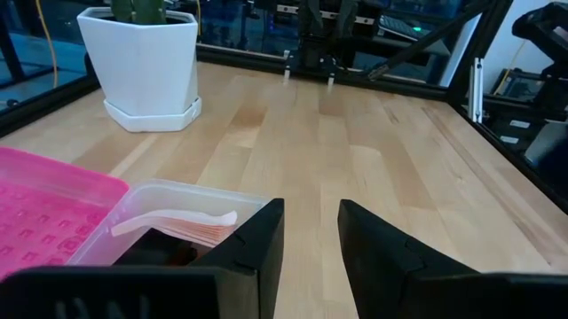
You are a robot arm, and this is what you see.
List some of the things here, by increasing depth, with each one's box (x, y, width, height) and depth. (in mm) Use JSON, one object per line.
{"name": "black plastic object", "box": [113, 229, 85, 37], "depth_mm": 182}
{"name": "clear plastic container", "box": [67, 180, 202, 86], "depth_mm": 184}
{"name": "pink plastic basket", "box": [0, 147, 129, 132], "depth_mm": 239}
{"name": "white flower pot", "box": [77, 7, 124, 125], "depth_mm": 345}

